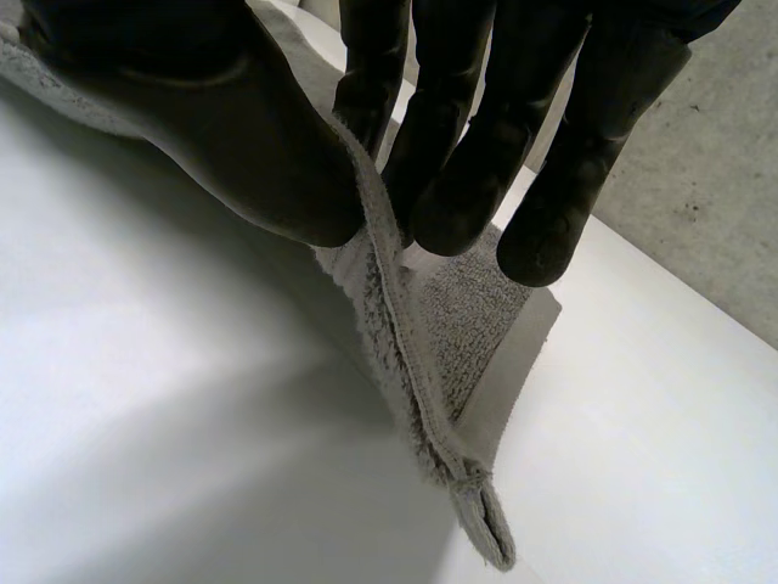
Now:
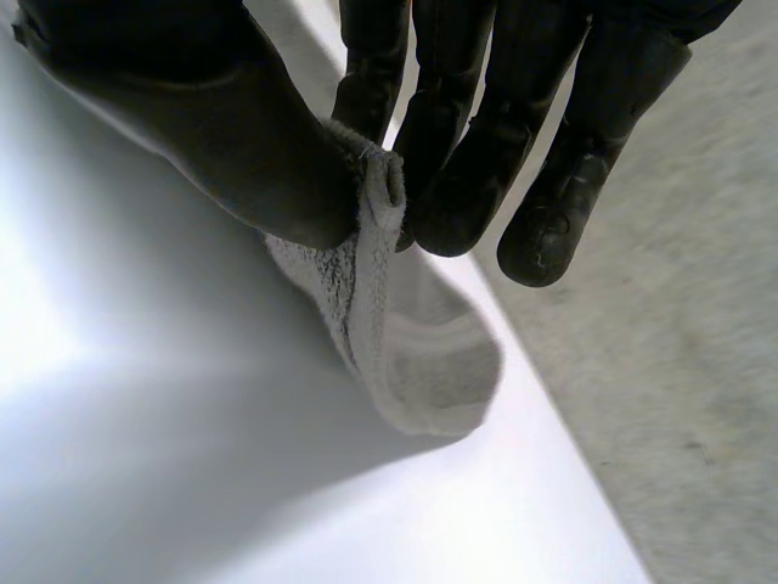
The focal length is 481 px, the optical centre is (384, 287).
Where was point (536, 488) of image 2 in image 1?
[761, 389]
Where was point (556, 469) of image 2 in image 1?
[764, 368]
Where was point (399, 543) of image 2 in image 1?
[694, 466]
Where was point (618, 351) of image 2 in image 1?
[775, 241]
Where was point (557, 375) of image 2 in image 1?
[719, 286]
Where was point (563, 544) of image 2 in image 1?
out of view
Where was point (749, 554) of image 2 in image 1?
out of view
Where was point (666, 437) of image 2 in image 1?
out of view
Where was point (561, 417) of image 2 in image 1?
[739, 323]
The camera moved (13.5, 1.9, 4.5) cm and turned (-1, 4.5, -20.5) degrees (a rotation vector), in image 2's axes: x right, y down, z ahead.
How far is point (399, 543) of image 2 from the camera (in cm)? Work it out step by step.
Same point in image 1: (694, 466)
Lens distortion: small
Corrected for the turn = (694, 466) rotated by (1, -4.5, 20.5) degrees = (566, 536)
Parallax in x = 566 - 399 = 167 px
Pixels from centre = 566 - 384 = 182 px
Depth = (focal length * move right - pixels from centre * move ahead) / parallax = (481 * 13.5 - 182 * 4.5) / 167 = (6493.5 - 819) / 167 = 5674.5 / 167 = 34.0 cm
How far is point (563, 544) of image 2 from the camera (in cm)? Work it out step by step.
Same point in image 1: out of view, so can't triangulate
Depth by eye ≈ 43.8 cm
